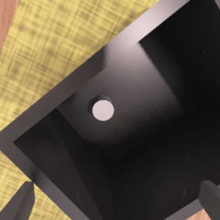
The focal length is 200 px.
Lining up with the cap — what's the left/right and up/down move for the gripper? left by 5mm; up by 24mm
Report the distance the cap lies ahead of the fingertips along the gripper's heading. roughly 67mm
